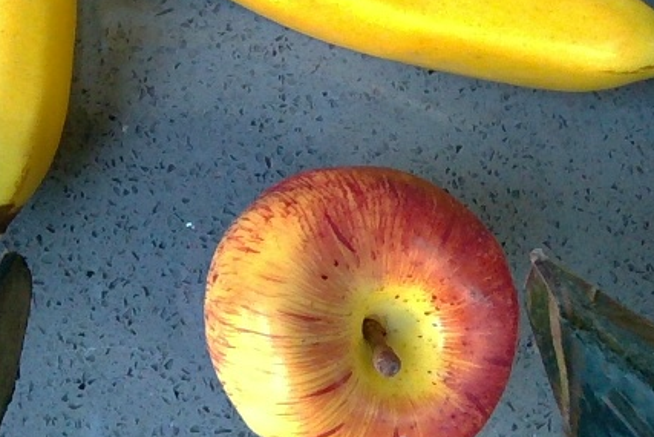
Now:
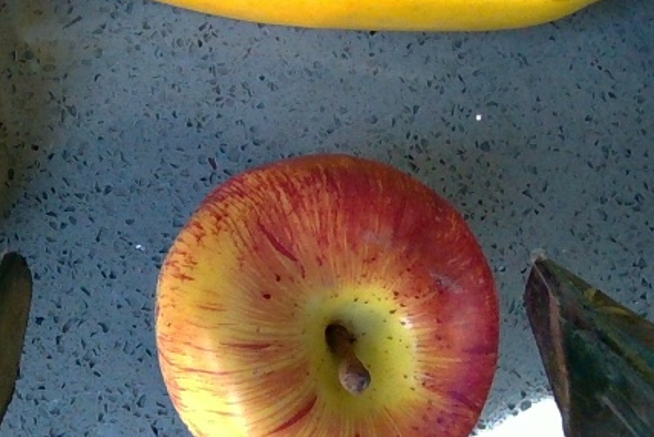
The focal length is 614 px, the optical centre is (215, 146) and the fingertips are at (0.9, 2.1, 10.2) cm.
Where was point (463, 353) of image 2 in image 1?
[483, 361]
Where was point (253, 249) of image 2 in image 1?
[318, 234]
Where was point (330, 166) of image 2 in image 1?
[392, 177]
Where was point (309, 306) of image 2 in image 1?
[358, 293]
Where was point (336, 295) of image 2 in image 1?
[382, 288]
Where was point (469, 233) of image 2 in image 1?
[504, 258]
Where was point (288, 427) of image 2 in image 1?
[323, 394]
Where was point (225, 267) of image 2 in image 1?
[291, 246]
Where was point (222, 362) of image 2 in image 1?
[276, 327]
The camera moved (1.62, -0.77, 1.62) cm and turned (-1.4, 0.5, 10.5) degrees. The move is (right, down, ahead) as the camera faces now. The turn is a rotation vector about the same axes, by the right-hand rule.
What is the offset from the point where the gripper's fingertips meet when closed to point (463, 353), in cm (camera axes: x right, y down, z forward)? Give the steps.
In image 1: (483, 361)
Lens distortion: small
With the camera's turn undone = (483, 361) rotated by (1.4, -0.5, -10.5) degrees = (508, 292)
Disparity in y = 292 - 353 = -61 px
Pixels from centre = 292 - 146 = 146 px
Depth = (focal length · move down - pixels from centre · move ahead) / disparity = (614 · (-0.77) - 146 · 1.62) / (-61) = (-472.78 - 236.52) / (-61) = -709.3 / (-61) = 11.6 cm
Right of the camera = (x - centre x) · depth / focal length = (463 - 215) · 11.6 / 614 = 4.7 cm
Down from the camera = (y - centre y) · depth / focal length = (353 - 146) · 11.6 / 614 = 3.9 cm
Offset = (right, down, depth) - fingertips = (4.7, 3.9, 11.6) - (0.9, 2.1, 10.2) = (3.8, 1.8, 1.4) cm
Between the fingers? no
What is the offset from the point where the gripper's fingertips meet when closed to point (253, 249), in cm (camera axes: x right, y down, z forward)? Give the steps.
In image 1: (318, 234)
Lens distortion: small
With the camera's turn undone = (318, 234) rotated by (1.4, -0.5, -10.5) degrees = (325, 199)
Disparity in x = 325 - 253 = 72 px
Pixels from centre = 325 - 215 = 110 px
Depth = (focal length · move right - pixels from centre · move ahead) / disparity = (614 · 1.62 - 110 · 1.62) / 72 = (994.68 - 178.2) / 72 = 816.48 / 72 = 11.3 cm
Right of the camera = (x - centre x) · depth / focal length = (253 - 215) · 11.3 / 614 = 0.7 cm
Down from the camera = (y - centre y) · depth / focal length = (249 - 146) · 11.3 / 614 = 1.9 cm
Offset = (right, down, depth) - fingertips = (0.7, 1.9, 11.3) - (0.9, 2.1, 10.2) = (-0.2, -0.2, 1.1) cm
Between the fingers? maybe
